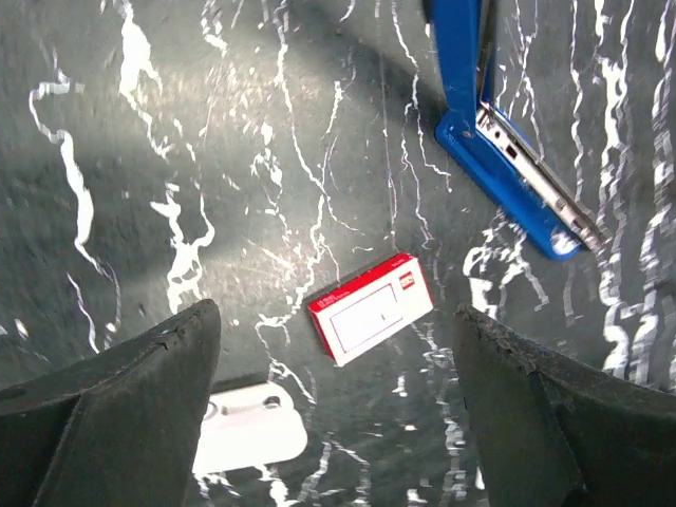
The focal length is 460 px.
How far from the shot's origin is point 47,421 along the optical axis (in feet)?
0.205

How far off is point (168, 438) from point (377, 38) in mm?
224

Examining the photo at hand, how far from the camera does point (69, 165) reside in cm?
20.2

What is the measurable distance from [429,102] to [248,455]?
219 millimetres

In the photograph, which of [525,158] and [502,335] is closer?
[502,335]

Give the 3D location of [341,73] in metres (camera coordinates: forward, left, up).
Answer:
(0.244, -0.002, 0.096)

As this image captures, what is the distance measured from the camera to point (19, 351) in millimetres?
208

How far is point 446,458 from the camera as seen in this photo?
13.29 inches

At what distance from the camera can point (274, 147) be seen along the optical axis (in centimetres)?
23.8

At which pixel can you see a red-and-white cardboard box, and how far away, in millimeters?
[370, 307], 263 millimeters

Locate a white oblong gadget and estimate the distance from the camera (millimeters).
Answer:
[245,423], 231 millimeters

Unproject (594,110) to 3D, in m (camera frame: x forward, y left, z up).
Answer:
(0.327, -0.185, 0.104)

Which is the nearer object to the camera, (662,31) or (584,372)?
(584,372)

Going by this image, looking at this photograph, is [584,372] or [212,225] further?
[212,225]

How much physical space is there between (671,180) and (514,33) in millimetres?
211

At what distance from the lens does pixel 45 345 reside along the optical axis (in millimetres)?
212

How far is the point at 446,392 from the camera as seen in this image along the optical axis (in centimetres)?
32.3

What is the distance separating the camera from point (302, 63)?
235 mm
